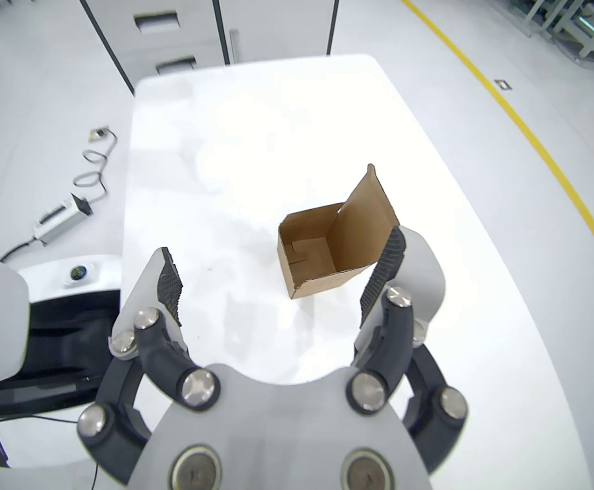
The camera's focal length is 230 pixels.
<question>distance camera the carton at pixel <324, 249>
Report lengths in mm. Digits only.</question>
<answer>358</answer>
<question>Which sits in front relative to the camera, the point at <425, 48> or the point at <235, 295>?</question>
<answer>point at <235, 295></answer>
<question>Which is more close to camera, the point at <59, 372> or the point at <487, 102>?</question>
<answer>point at <59, 372></answer>
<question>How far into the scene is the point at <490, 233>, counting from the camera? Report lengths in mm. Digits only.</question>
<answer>1123</answer>
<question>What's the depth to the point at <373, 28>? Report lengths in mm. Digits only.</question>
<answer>1862</answer>
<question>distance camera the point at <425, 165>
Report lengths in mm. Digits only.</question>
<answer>428</answer>
